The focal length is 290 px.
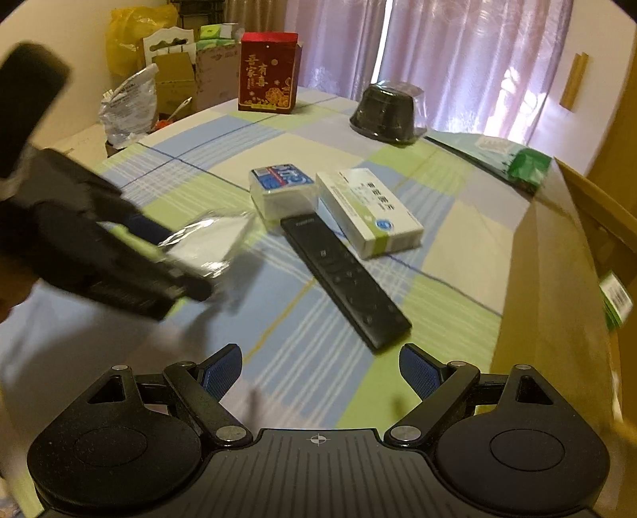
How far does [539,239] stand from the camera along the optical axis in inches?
8.72

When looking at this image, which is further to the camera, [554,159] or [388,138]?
[388,138]

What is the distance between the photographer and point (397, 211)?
298mm

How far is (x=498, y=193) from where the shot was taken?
1.391ft

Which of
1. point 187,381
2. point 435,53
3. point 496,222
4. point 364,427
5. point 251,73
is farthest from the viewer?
point 435,53

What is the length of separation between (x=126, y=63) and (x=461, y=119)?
165.5cm

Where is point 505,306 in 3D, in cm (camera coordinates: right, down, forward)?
(18.5, 4.4, 25.1)

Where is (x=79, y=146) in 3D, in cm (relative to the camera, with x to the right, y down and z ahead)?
(-112.1, -55.0, 99.4)

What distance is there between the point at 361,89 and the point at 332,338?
149.2 centimetres

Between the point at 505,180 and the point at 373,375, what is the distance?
1.572 feet

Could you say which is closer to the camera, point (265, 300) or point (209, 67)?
point (265, 300)

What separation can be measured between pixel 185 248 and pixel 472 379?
0.191 meters

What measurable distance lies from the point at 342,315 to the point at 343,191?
0.463ft

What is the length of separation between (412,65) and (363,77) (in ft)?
0.860

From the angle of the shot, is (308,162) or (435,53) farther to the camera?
(435,53)

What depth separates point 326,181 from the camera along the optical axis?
12.61 inches

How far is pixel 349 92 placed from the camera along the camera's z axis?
4.595 ft

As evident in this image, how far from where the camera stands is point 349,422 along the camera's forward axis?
0.555 feet

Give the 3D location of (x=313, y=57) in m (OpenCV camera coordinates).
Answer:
(-0.027, -1.096, 1.350)

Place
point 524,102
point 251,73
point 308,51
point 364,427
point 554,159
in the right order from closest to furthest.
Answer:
1. point 364,427
2. point 554,159
3. point 251,73
4. point 524,102
5. point 308,51

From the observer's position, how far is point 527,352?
0.150 metres

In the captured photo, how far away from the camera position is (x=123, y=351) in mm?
179

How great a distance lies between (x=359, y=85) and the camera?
53.04 inches
